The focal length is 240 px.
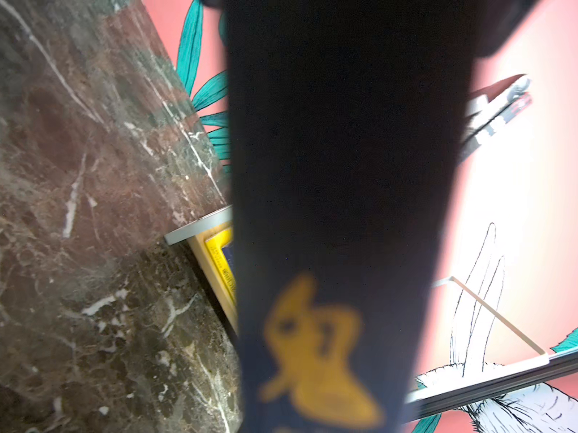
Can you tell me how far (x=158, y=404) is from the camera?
0.659 feet

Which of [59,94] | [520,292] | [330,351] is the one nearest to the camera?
[330,351]

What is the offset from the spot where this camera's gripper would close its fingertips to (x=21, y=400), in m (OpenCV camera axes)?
(-0.146, 0.038, 0.040)

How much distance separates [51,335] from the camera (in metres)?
0.156

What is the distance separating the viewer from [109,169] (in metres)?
0.251

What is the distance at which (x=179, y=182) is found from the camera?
1.187 feet

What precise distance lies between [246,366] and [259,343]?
0.014 meters

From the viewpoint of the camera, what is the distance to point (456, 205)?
1.877ft

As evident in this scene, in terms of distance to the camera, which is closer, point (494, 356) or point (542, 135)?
point (542, 135)

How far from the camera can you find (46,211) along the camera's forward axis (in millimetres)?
183

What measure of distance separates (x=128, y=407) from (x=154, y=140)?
287 mm

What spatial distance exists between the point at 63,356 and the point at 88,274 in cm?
5.5

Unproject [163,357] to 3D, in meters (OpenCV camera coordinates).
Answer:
(-0.114, 0.120, 0.223)

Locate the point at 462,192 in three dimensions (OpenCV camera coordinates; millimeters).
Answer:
(416, -52, 564)

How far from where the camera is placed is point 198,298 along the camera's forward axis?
0.979 feet

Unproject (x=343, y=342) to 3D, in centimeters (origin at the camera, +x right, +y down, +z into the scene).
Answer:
(2.6, 5.6, 11.3)

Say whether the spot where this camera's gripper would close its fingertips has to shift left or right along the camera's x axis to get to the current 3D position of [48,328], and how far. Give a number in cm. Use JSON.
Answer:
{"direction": "left", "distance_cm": 15.3}

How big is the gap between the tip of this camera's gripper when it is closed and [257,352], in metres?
0.031

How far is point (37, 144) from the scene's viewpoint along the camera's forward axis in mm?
196

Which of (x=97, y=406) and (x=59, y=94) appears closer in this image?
(x=97, y=406)

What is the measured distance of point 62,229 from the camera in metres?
0.187

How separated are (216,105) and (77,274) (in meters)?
0.436

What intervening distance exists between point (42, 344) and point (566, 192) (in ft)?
3.000

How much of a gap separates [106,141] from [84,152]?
3.5 centimetres

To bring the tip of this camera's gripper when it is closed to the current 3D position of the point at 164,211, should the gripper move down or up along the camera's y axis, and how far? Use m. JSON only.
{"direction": "up", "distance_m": 0.058}

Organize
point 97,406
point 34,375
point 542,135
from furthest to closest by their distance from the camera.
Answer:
point 542,135 → point 97,406 → point 34,375
